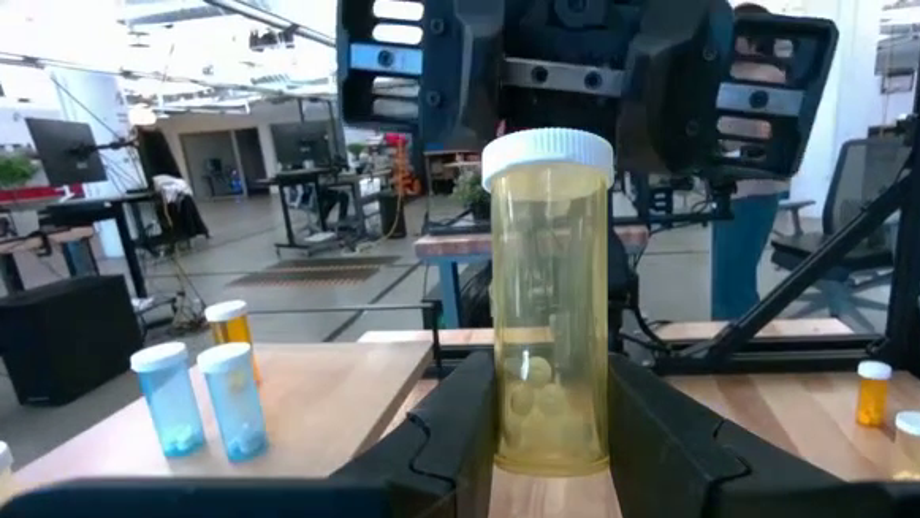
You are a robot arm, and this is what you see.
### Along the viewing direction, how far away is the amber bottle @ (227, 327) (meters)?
0.36 meters

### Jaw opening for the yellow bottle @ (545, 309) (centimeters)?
2 centimeters

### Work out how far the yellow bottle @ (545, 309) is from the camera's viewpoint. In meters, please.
0.10 meters

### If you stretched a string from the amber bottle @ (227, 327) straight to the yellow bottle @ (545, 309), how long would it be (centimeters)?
33 centimeters

